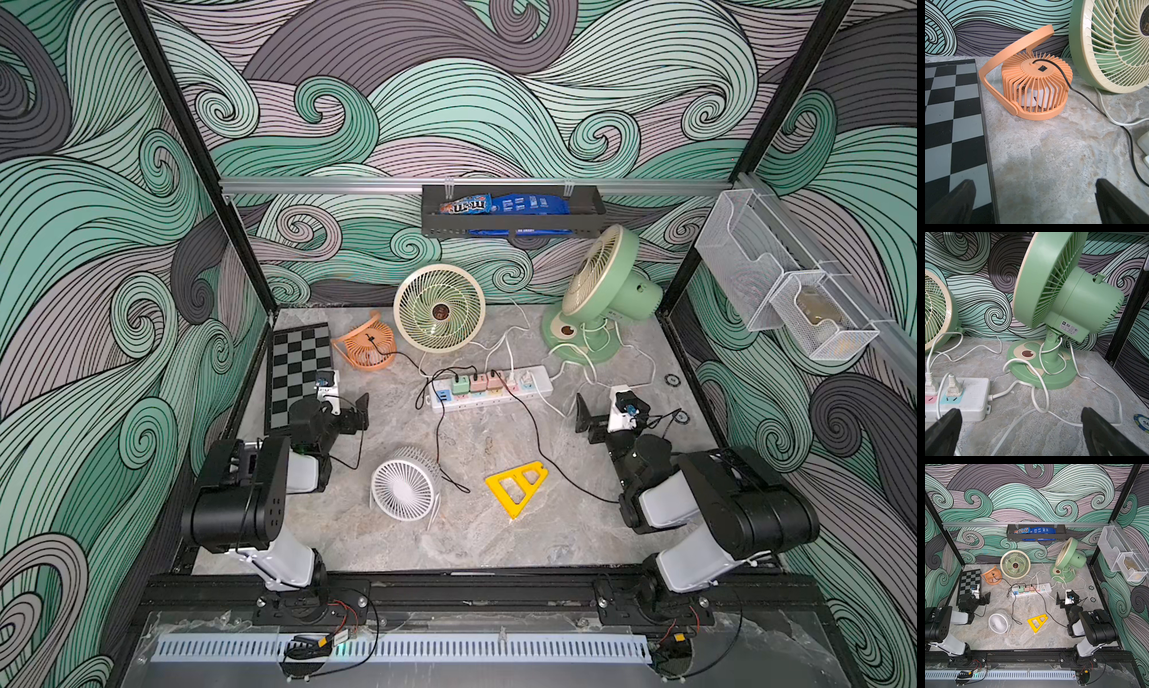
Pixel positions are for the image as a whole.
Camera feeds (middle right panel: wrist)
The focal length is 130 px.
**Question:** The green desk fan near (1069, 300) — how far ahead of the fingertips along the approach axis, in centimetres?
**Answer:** 20.4 centimetres

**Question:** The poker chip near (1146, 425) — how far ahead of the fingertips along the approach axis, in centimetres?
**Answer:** 10.0 centimetres

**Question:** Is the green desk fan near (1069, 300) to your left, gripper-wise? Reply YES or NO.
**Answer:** NO

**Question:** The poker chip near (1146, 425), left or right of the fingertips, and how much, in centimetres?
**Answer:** right by 26.2 centimetres

